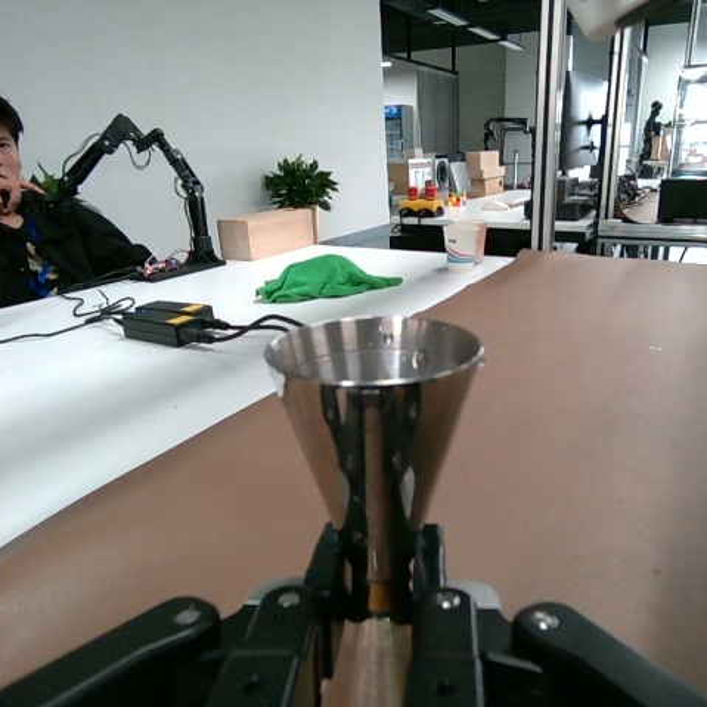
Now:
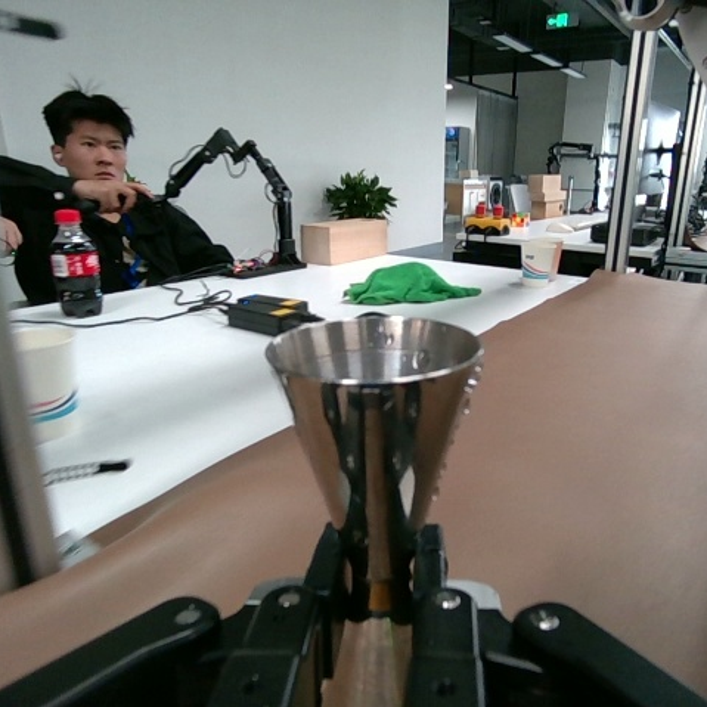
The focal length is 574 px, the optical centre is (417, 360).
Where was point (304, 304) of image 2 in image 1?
[208, 309]
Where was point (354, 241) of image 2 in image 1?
[276, 233]
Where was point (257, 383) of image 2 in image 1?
[140, 403]
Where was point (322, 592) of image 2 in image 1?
on the gripper
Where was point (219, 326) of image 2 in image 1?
[115, 338]
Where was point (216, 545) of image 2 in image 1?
[36, 614]
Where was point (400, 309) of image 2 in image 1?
[317, 305]
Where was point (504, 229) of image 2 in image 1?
[437, 210]
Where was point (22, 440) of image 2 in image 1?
out of view
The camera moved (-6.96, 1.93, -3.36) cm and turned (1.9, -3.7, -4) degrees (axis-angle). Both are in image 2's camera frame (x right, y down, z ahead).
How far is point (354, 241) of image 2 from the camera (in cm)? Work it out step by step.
Match in image 1: (276, 233)
Lens distortion: small
Without the rotation = (276, 233) rotated by (-1.9, 3.7, 4) degrees = (324, 246)
Parallax in x = 324 − 354 = -30 px
Pixels from centre = 324 − 417 = -93 px
Depth = (focal length × move right − pixels from centre × move ahead) ÷ parallax = (574 × (-6.96) − (-93) × (-3.36)) ÷ (-30) = (-3995.04 − 312.48) ÷ (-30) = -4307.52 ÷ (-30) = 143.6 cm
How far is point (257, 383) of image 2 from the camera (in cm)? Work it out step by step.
Match in image 1: (140, 403)
Lens distortion: small
Without the rotation = (140, 403) rotated by (-1.9, 3.7, 4) degrees = (181, 403)
Parallax in x = 181 − 257 = -76 px
Pixels from centre = 181 − 417 = -236 px
Depth = (focal length × move right − pixels from centre × move ahead) ÷ parallax = (574 × (-6.96) − (-236) × (-3.36)) ÷ (-76) = (-3995.04 − 792.96) ÷ (-76) = -4788 ÷ (-76) = 63.0 cm
